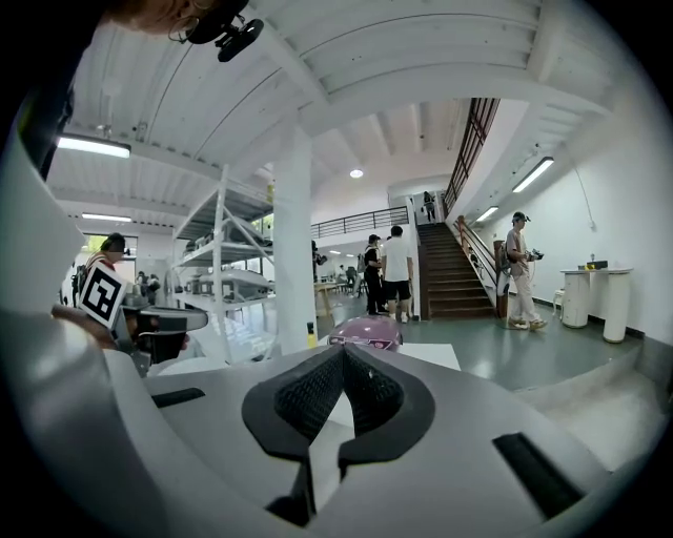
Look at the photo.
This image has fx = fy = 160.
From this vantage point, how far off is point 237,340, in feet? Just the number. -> 4.1
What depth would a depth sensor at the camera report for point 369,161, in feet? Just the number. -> 22.4
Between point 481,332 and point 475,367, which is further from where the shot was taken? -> point 481,332
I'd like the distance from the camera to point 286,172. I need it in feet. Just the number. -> 4.0
